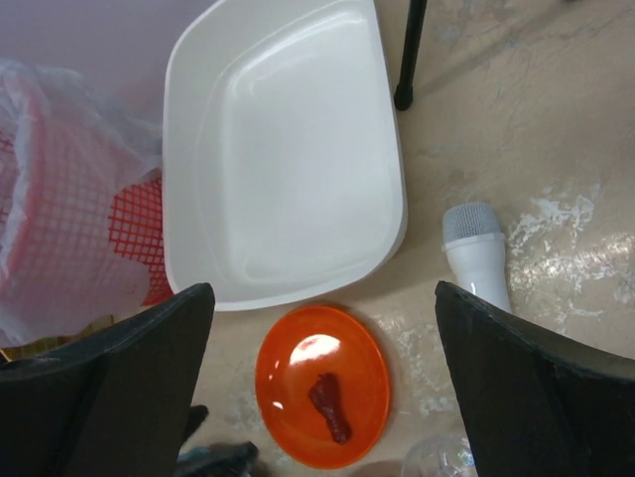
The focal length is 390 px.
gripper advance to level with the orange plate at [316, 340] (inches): 3.8
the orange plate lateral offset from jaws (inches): left: 0.3
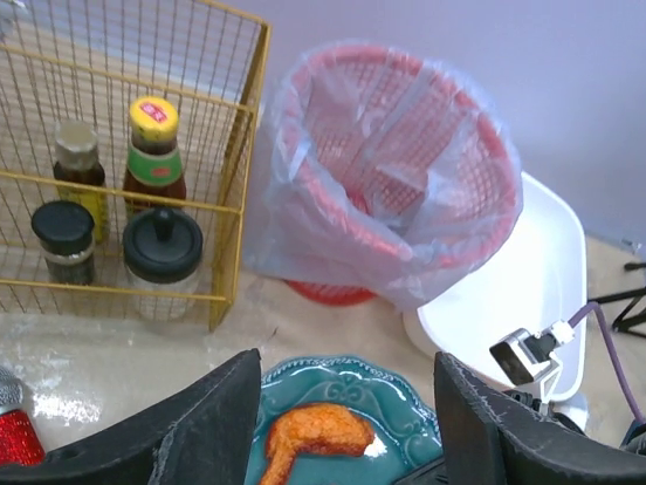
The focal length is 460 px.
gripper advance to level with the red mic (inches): 2.8
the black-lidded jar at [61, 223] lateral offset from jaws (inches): left: 9.3
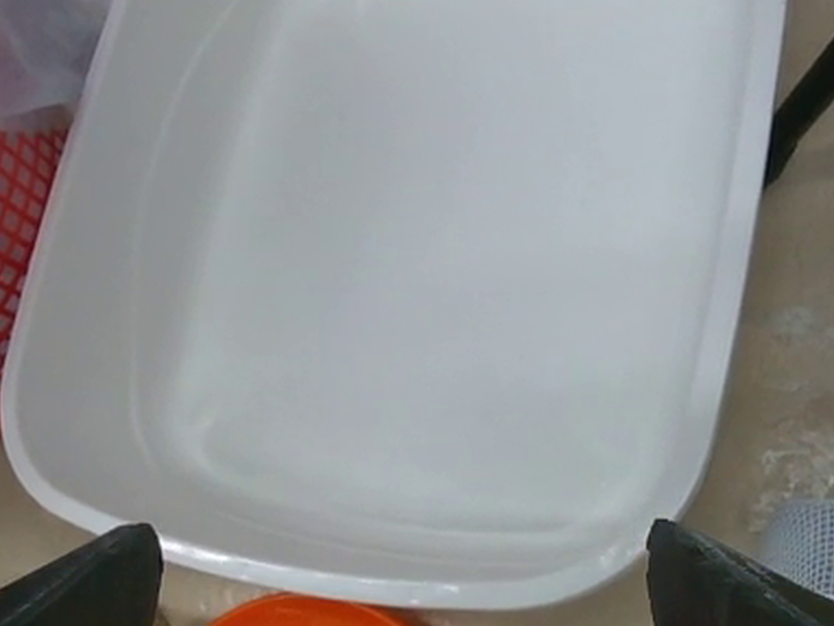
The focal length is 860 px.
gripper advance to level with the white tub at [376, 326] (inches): 7.7
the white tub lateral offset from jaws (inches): left: 0.5
